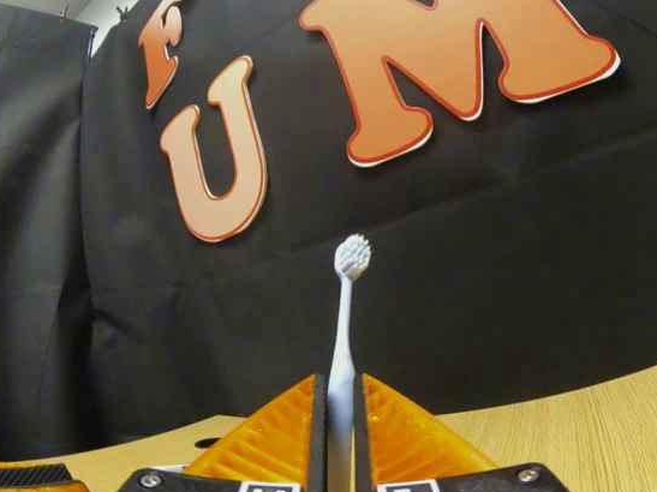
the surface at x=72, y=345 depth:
76.8 centimeters
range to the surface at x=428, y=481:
6.8 centimeters
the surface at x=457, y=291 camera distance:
43.5 centimeters
